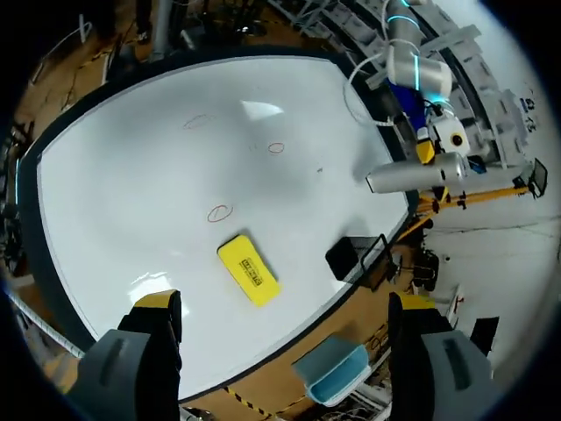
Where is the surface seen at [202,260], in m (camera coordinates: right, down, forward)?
(-0.124, 0.069, 0.250)

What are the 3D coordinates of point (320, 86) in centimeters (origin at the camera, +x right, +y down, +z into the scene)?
(9.5, -34.5, 40.4)

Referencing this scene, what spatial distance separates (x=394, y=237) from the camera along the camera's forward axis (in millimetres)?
473

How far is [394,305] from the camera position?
78mm

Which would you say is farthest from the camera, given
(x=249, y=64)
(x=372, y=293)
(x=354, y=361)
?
(x=372, y=293)

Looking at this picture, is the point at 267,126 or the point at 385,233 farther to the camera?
the point at 385,233

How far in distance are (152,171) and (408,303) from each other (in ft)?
1.071

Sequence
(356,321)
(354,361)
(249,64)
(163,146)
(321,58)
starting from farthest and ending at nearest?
1. (356,321)
2. (354,361)
3. (321,58)
4. (249,64)
5. (163,146)

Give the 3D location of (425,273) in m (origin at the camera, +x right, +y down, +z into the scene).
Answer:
(1.250, 0.520, 1.234)

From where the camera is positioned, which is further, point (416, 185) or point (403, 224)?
point (403, 224)

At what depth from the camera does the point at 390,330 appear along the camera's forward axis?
0.226 ft

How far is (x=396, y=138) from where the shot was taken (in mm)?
545

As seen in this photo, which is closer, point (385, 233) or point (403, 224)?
point (385, 233)

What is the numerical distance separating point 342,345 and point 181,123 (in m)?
1.544

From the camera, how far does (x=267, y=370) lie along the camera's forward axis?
1019 mm

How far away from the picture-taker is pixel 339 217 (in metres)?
0.376

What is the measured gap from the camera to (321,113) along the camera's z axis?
1.276ft

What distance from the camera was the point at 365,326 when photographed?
1.493 m

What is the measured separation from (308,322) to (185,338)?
23.4 centimetres

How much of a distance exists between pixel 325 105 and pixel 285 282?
1.365 feet

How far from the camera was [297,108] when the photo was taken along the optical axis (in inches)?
14.09

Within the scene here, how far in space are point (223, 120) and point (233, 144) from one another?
0.170 feet

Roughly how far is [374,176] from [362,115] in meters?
0.287
